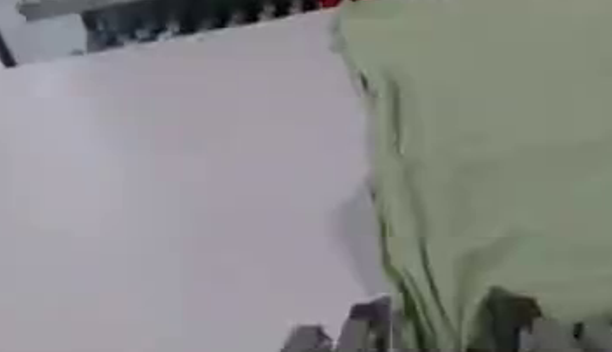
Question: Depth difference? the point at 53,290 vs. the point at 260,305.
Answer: 0.044 m more distance.

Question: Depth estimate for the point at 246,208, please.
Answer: 0.295 m, roughly.

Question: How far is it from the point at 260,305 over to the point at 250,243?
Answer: Approximately 0.040 m.

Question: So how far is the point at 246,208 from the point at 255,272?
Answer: They're about 0.047 m apart.

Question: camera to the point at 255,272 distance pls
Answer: It's 0.257 m away.

